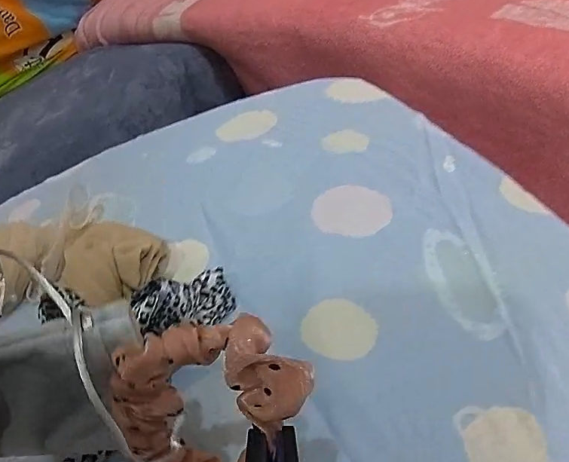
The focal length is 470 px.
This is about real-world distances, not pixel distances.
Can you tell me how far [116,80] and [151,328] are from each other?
1.794ft

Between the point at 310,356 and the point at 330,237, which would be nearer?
the point at 310,356

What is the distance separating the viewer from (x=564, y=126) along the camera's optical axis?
315 millimetres

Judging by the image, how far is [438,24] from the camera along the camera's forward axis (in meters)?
0.386

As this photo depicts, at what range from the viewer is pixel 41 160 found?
53.0cm

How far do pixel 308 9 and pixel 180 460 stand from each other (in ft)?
1.591

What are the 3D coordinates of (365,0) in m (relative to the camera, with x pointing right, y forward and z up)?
(0.088, 0.464, 0.257)

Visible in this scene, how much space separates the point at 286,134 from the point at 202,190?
0.083m

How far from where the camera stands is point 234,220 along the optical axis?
278 millimetres

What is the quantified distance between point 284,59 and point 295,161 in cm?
26.7

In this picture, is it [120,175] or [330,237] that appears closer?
[330,237]

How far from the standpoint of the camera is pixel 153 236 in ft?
0.853

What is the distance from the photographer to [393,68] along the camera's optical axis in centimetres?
41.5

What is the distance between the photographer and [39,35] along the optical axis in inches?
31.57

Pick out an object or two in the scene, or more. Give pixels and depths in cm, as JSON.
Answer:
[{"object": "pouch", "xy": [37, 380], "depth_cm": 13.0}, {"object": "pink dotted scrunchie", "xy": [270, 385], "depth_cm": 11.8}]

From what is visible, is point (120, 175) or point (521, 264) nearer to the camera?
point (521, 264)

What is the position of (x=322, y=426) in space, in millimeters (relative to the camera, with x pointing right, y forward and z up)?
(15, 169, -75)

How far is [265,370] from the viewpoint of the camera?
4.73 inches
